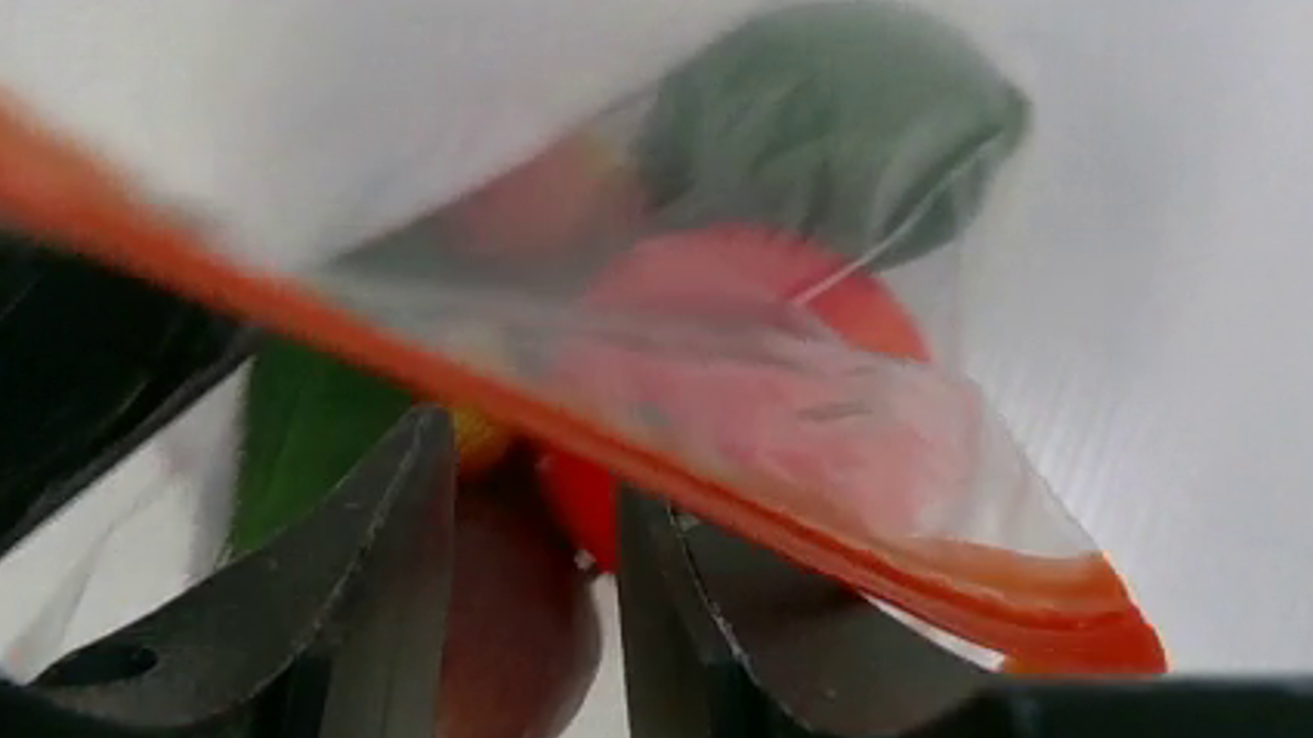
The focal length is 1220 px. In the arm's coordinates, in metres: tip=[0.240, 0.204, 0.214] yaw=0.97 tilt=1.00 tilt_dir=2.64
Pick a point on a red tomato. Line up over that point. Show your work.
Red tomato: at (721, 267)
Where the gripper would land: (640, 418)
Offset right in the picture: about 0.023 m
Offset up in the picture: about 0.041 m
Picture right, in the arm's axes = (cos(yaw), sin(yaw)) = (cos(0.97), sin(0.97)) = (0.565, 0.825)
Picture up, in the arm's axes = (-sin(yaw), cos(yaw)) = (-0.825, 0.565)
Move = offset right * picture right + offset up * picture up = 0.023 * (0.565, 0.825) + 0.041 * (-0.825, 0.565) = (-0.021, 0.042) m
Target = tip + move = (0.240, 0.204) + (-0.021, 0.042) = (0.219, 0.246) m
Length of the move = sqrt((-0.021)^2 + 0.042^2) = 0.047 m
Lined up before the move (within 0.02 m)? 0.047 >= 0.02, so no
